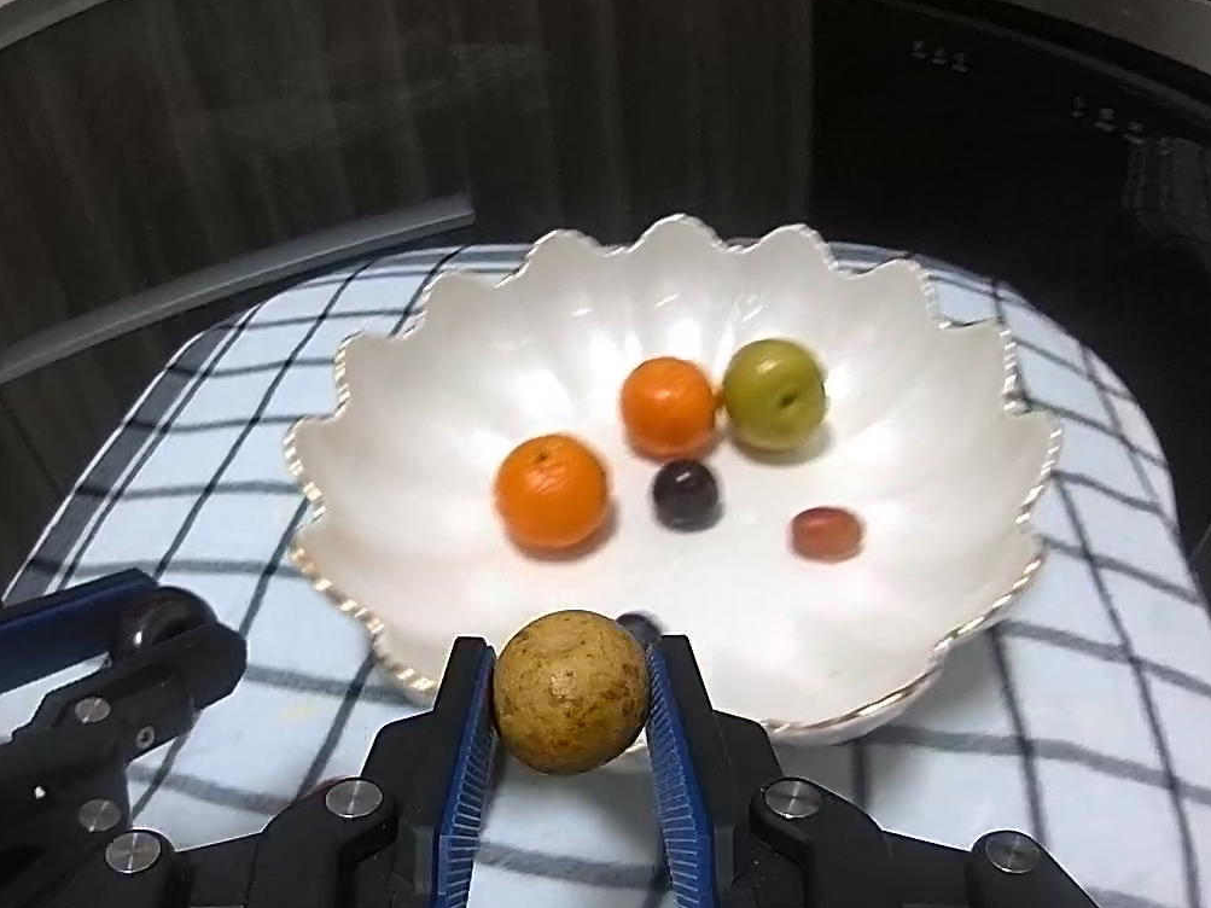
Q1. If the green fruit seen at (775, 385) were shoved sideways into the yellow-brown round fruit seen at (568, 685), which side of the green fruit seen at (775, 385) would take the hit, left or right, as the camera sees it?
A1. left

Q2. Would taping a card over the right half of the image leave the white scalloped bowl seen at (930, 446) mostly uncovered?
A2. no

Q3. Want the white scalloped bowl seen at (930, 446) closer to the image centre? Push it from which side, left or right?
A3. right

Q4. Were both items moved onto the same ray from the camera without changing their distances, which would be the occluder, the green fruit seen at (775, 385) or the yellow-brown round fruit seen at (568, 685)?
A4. the yellow-brown round fruit

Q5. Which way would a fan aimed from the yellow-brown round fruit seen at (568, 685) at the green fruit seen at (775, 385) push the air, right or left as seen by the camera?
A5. right

